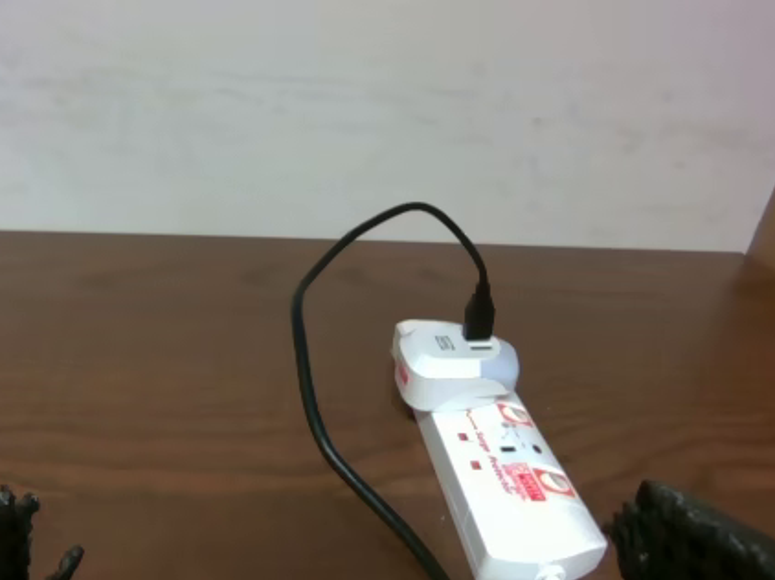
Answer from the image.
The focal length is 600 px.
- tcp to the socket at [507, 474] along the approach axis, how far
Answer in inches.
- 7.0 inches
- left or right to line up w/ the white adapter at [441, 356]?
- right
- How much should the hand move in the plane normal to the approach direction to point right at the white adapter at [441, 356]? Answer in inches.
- right: 2.9 inches and down: 3.4 inches
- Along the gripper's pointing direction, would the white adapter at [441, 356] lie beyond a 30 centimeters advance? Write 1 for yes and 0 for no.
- 0
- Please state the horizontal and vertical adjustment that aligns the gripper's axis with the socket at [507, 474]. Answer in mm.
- right: 100 millimeters and down: 125 millimeters
